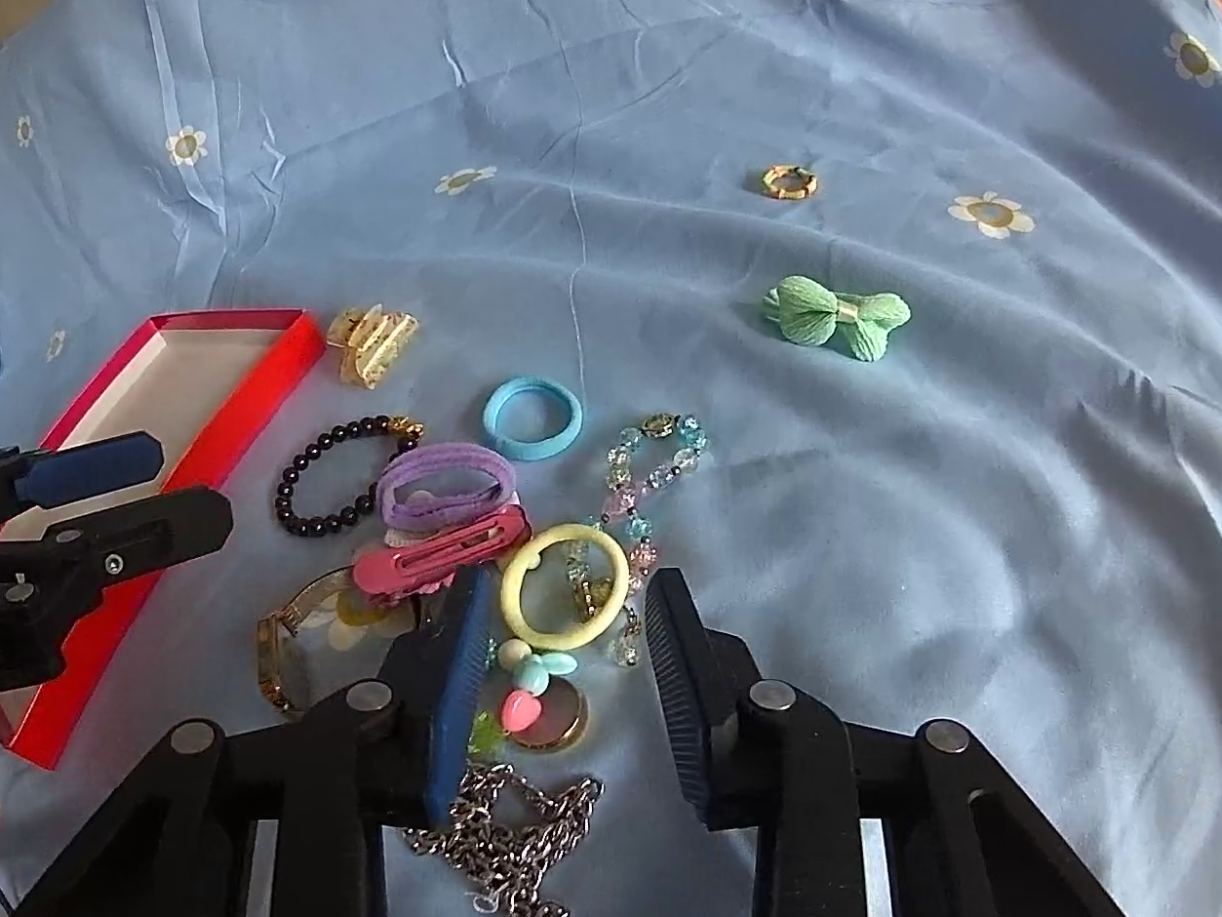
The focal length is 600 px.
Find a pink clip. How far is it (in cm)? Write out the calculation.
Position in the image: (385, 575)
Endpoints: (355, 585), (529, 527)
Size in the image = √((529 − 355)² + (585 − 527)²) = 183 px
Physical size ≈ 5.8 cm
Distance = focal length × physical size ÷ size in the image = 600 × 5.8 ÷ 183 = 19.0 cm
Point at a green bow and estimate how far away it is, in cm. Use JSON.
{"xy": [803, 305], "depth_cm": 18.5}
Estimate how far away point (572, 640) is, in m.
0.16
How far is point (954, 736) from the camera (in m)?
0.06
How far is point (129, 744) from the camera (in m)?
0.17
